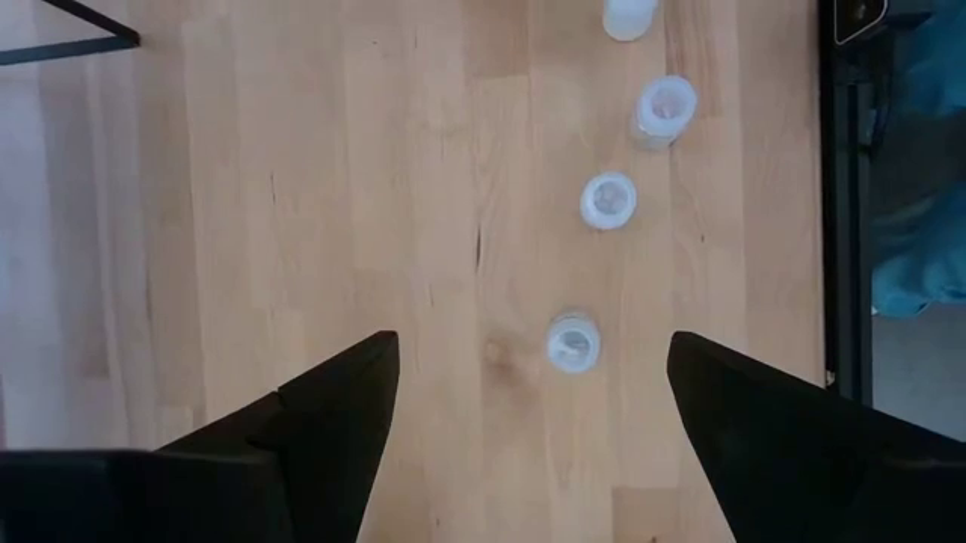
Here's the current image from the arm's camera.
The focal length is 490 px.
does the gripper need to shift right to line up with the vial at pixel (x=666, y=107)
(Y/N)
Y.
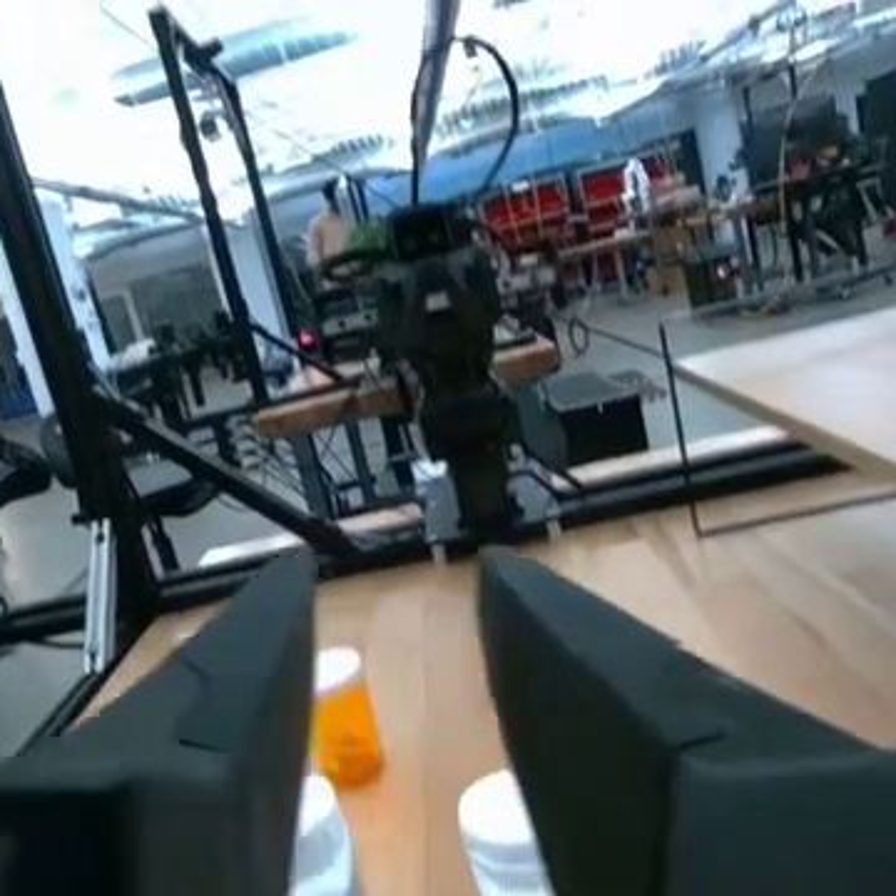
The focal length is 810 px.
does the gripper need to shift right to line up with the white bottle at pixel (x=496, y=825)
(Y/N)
Y.
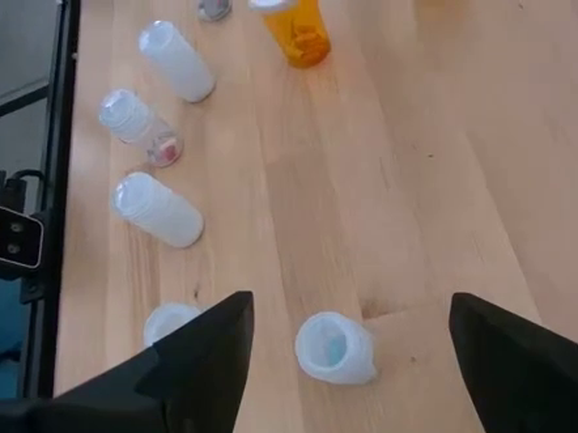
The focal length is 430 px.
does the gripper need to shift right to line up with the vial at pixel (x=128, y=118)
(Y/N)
N.
